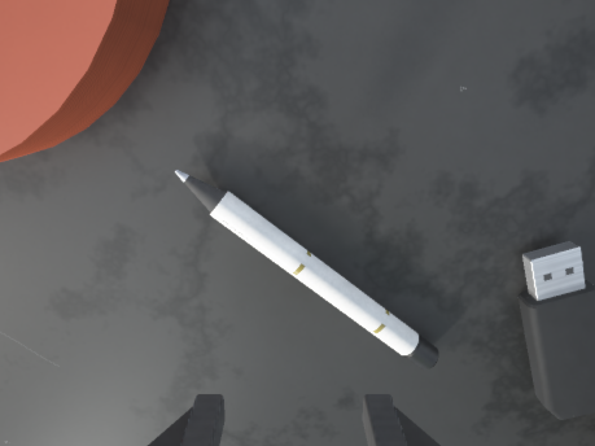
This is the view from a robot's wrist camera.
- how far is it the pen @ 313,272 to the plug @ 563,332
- About 6.7 centimetres.
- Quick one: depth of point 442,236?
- About 10.6 centimetres.
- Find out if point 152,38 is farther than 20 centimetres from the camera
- No.
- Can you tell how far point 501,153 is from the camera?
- About 9.9 centimetres.
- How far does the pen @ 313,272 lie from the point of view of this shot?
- About 10.2 centimetres.
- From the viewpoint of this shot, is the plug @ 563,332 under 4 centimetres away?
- No.
